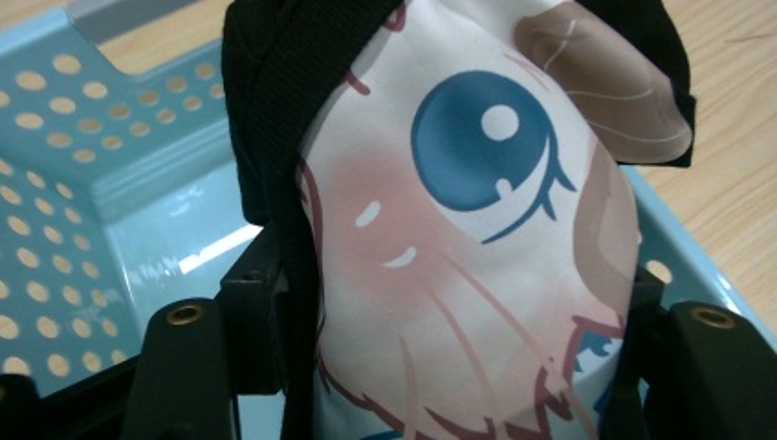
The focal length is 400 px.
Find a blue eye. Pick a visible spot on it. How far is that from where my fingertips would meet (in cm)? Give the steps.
Where the fingertips would meet: pixel (422, 246), depth ≈ 11.4 cm
Blue eye: pixel (484, 142), depth ≈ 5.7 cm
Forward = object depth − fingertip depth = 5.7 − 11.4 = -5.7 cm
Right of the fingertips ≈ 0.4 cm
Down from the fingertips ≈ -1.9 cm
Total distance = √(forward² + right² + down²) = √((-5.7)² + 0.4² + (-1.9)²) = 6.0 cm
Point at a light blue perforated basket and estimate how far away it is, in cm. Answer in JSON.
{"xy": [125, 231], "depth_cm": 21.4}
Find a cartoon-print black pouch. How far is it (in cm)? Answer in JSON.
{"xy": [440, 120], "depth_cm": 5.7}
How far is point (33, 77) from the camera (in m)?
0.162
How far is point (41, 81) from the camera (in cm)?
16.4
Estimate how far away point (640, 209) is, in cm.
12.6
